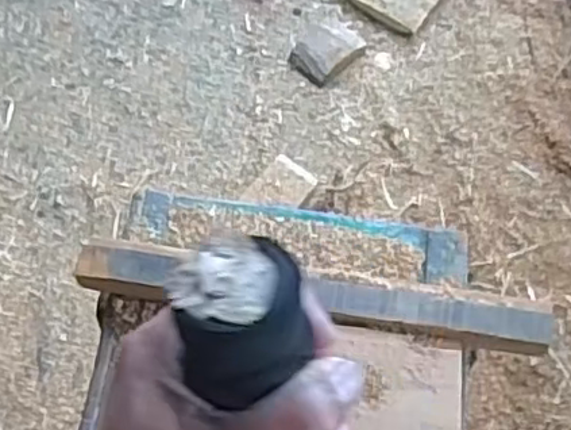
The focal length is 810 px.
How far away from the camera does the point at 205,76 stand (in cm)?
127.4

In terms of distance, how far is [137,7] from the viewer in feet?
4.383

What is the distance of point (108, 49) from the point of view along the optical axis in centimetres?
130.0

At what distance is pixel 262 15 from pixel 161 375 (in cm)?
112.7

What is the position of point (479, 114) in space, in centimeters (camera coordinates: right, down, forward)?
(29.7, -15.3, 124.0)

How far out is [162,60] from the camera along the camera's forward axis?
50.81 inches

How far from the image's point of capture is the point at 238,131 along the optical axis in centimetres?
122.3

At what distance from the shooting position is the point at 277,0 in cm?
134.3

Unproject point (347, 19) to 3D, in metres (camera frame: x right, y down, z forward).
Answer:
(0.100, -0.312, 1.319)

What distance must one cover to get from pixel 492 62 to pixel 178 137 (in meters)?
0.504

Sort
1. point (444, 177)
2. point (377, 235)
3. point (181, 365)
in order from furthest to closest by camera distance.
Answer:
point (444, 177) → point (377, 235) → point (181, 365)

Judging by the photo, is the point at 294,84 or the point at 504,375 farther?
the point at 294,84

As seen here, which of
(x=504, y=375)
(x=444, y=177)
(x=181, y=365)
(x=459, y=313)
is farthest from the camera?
(x=444, y=177)

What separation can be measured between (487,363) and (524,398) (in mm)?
63

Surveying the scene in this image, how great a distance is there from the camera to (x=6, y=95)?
4.138ft

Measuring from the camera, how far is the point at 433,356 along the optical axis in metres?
0.537

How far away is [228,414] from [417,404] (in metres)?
0.297

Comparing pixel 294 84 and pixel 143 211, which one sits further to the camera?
pixel 294 84

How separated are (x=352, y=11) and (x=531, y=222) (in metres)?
0.452

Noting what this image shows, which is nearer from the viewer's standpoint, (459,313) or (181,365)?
(181,365)

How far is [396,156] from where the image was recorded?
3.947ft

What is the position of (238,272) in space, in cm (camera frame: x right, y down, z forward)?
(-1.5, 1.8, 25.2)

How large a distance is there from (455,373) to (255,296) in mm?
320
